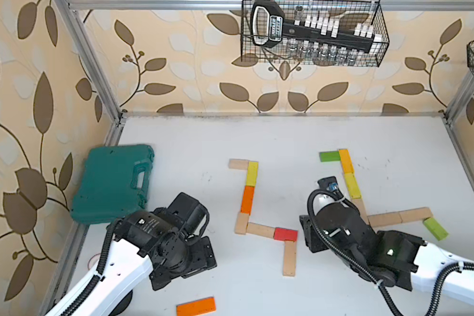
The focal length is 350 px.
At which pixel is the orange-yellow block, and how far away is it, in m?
(345, 156), 1.101 m
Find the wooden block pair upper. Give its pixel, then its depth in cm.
(256, 229), 94.5 cm
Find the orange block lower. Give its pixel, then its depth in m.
(206, 305), 0.830 m
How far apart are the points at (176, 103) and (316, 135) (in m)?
0.50
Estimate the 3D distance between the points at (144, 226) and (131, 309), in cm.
42.8
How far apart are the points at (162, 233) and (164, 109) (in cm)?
80.4
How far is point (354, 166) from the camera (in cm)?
107.7
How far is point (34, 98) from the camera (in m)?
0.84
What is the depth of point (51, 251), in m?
0.89
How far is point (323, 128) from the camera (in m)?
1.20
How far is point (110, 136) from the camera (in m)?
1.23
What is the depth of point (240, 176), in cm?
106.5
